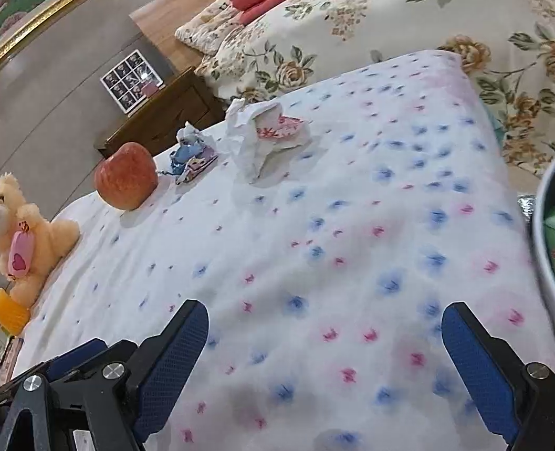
Compare the depth of the spot at (172,432) and the crumpled white tissue seen at (266,138). Which is farther?
The crumpled white tissue seen at (266,138).
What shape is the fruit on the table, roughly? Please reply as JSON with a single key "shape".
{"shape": "round"}
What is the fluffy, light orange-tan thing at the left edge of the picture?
A plush toy
What distance separates the spot at (191,102) from the camera?
About 53.5 in.
Checking: how far is the red apple seen at (127,175) from my camera right now?
About 15.0 in.
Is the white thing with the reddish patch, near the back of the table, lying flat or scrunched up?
It is scrunched up.
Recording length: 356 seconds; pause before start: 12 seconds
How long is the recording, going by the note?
356 seconds
